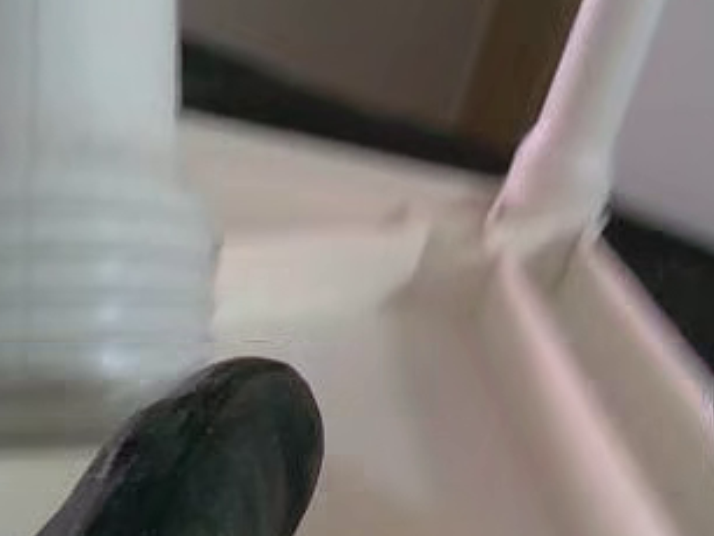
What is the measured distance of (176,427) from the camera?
0.076 m

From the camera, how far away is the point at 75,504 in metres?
0.070

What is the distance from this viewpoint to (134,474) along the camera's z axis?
0.232 feet

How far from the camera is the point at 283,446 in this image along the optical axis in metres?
0.088
